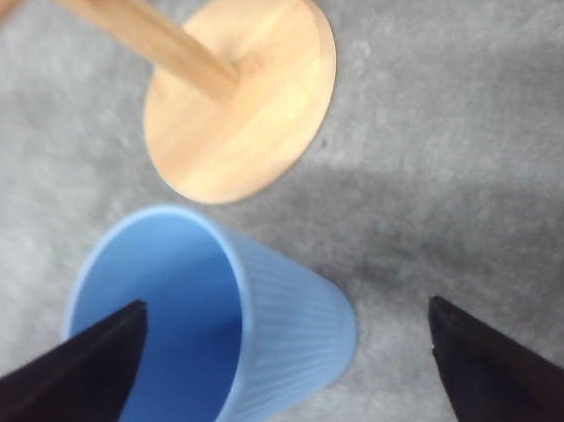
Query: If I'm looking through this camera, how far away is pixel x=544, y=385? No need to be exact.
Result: Pixel x=544, y=385 has a depth from the camera of 8 cm.
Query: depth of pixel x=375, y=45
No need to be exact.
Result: The distance from the camera to pixel x=375, y=45 is 25 cm.
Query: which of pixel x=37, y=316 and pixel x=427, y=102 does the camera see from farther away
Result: Given pixel x=37, y=316 and pixel x=427, y=102, the farther one from the lens is pixel x=37, y=316.
